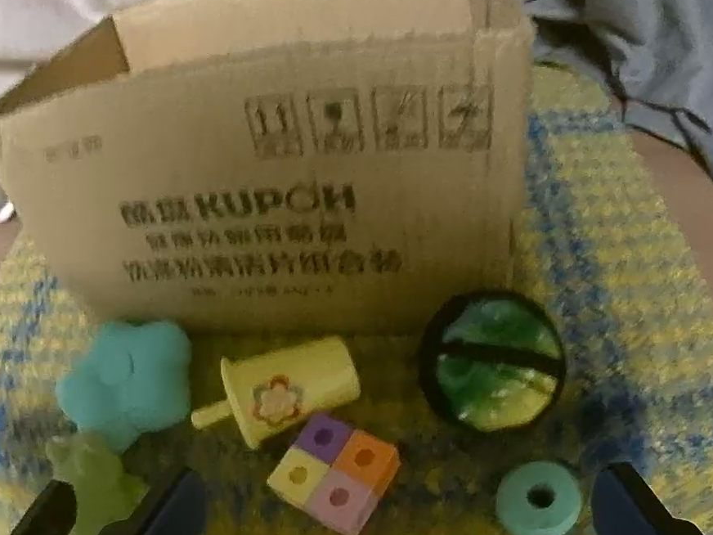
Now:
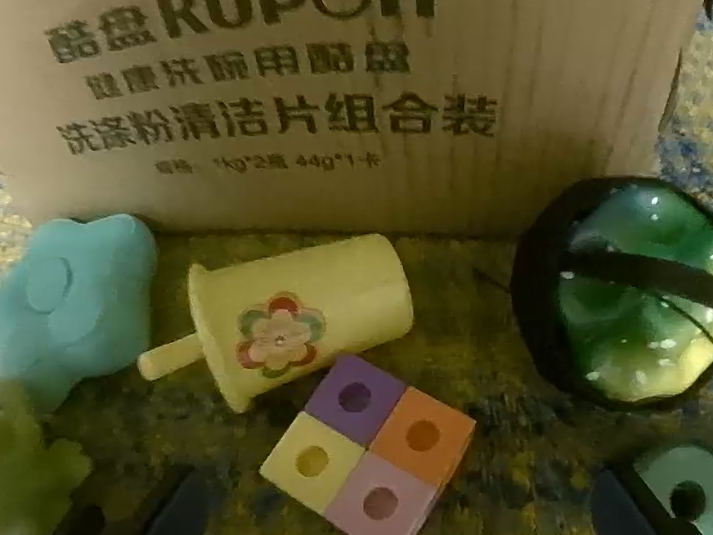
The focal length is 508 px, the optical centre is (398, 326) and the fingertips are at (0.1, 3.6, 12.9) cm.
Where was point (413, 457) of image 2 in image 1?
[358, 470]
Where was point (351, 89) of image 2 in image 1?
[313, 250]
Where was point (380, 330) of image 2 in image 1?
[340, 396]
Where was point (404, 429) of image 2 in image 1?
[353, 454]
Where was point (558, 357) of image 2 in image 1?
[444, 406]
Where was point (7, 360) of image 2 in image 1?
[87, 419]
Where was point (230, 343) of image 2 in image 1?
[248, 406]
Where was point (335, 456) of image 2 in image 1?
[311, 471]
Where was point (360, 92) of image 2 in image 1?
[319, 251]
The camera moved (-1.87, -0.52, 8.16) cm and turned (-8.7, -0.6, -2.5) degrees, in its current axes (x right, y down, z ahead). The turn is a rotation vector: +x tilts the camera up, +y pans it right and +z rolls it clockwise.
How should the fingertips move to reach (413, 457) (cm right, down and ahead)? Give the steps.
In image 1: (358, 470)
Lens distortion: small
With the camera's turn undone = (358, 470) rotated by (8.7, 0.6, 2.5) degrees = (360, 388)
Disparity in y = 388 - 457 = -69 px
Pixels from centre = 388 - 326 = 62 px
Depth = (focal length × move down - pixels from centre × move ahead) / disparity = (508 × (-0.52) - 62 × 8.16) / (-69) = (-264.16 - 505.92) / (-69) = -770.08 / (-69) = 11.2 cm
Right of the camera = (x - centre x) × depth / focal length = (413 - 398) × 11.2 / 508 = 0.3 cm
Down from the camera = (y - centre y) × depth / focal length = (457 - 326) × 11.2 / 508 = 2.9 cm
Offset = (right, down, depth) - fingertips = (0.3, 2.9, 11.2) - (0.1, 3.6, 12.9) = (0.2, -0.7, -1.7) cm
If I closed now, would that point be between the fingertips? maybe
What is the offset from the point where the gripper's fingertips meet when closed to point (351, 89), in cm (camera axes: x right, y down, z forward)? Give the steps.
In image 1: (313, 250)
Lens distortion: too large to triangulate
Depth ≈ 11.2 cm
Right of the camera ≈ -1.1 cm
Down from the camera ≈ -5.7 cm
Offset = (right, down, depth) - fingertips = (-1.1, -5.7, 11.2) - (0.1, 3.6, 12.9) = (-1.2, -9.3, -1.7) cm
If I closed now, would that point be between the fingertips? no
